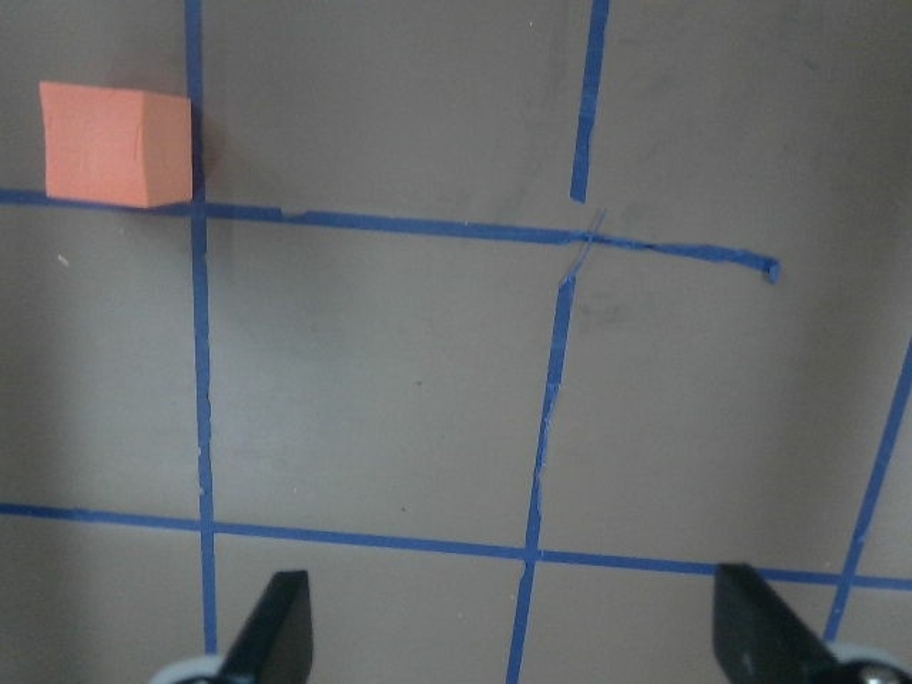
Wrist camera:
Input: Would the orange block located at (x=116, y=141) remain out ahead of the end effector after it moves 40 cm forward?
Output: No
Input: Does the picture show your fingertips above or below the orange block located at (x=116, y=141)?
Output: Below
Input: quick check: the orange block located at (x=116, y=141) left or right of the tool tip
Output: left
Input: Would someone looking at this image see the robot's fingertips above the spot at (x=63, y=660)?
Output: Yes
